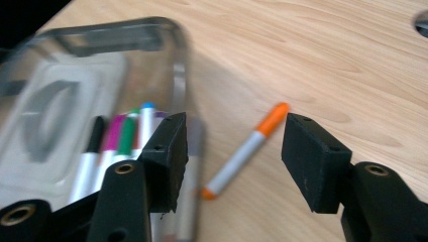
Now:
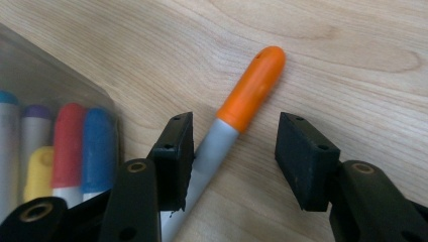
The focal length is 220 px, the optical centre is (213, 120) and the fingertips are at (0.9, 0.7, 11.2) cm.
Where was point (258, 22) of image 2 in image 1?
[278, 89]
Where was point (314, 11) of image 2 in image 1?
[305, 89]
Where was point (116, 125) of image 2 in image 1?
[200, 131]
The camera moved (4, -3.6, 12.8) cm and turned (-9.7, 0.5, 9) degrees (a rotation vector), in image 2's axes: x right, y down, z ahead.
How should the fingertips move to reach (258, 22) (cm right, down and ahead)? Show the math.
In image 1: (278, 89)
Lens distortion: small
With the camera's turn undone = (278, 89) rotated by (9.7, -0.5, -9) degrees = (270, 40)
Parallax in y = 40 - 22 = 18 px
Pixels from centre = 40 - 120 = -80 px
Depth = (focal length * move down - pixels from centre * move ahead) / parallax = (220 * (-3.6) - (-80) * 12.8) / 18 = (-792 - (-1024)) / 18 = 232 / 18 = 12.9 cm
Right of the camera = (x - centre x) * depth / focal length = (258 - 213) * 12.9 / 220 = 2.6 cm
Down from the camera = (y - centre y) * depth / focal length = (22 - 120) * 12.9 / 220 = -5.7 cm
Offset = (right, down, depth) - fingertips = (2.6, -5.7, 12.9) - (0.9, 0.7, 11.2) = (1.7, -6.4, 1.7) cm
Would the fingertips close on that exact spot? no
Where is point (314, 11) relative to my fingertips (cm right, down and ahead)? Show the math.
In image 1: (305, 89)
Lens distortion: small
With the camera's turn undone = (305, 89) rotated by (9.7, -0.5, -9) degrees = (298, 35)
Parallax in y = 35 - 11 = 24 px
Pixels from centre = 35 - 120 = -85 px
Depth = (focal length * move down - pixels from centre * move ahead) / parallax = (220 * (-3.6) - (-85) * 12.8) / 24 = (-792 - (-1088)) / 24 = 296 / 24 = 12.3 cm
Right of the camera = (x - centre x) * depth / focal length = (314 - 213) * 12.3 / 220 = 5.6 cm
Down from the camera = (y - centre y) * depth / focal length = (11 - 120) * 12.3 / 220 = -6.1 cm
Offset = (right, down, depth) - fingertips = (5.6, -6.1, 12.3) - (0.9, 0.7, 11.2) = (4.7, -6.8, 1.1) cm
Would the fingertips close on that exact spot? no
